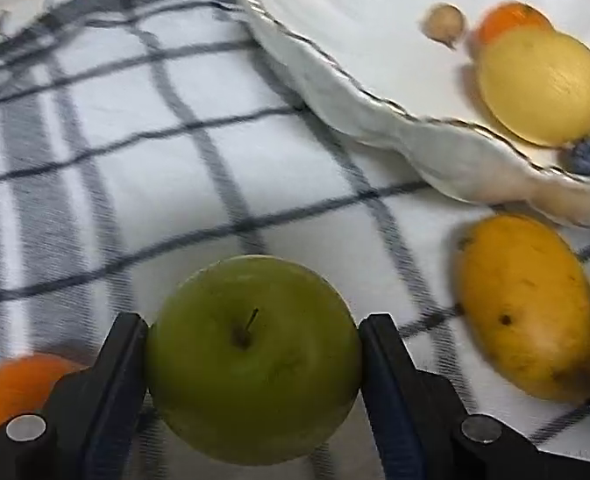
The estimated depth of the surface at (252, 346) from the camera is 103mm.
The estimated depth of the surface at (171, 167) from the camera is 230mm.
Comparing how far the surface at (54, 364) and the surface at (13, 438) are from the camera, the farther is the surface at (54, 364).
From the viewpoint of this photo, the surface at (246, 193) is 225mm away.
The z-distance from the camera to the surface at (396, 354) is 102mm.
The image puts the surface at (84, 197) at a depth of 216mm.
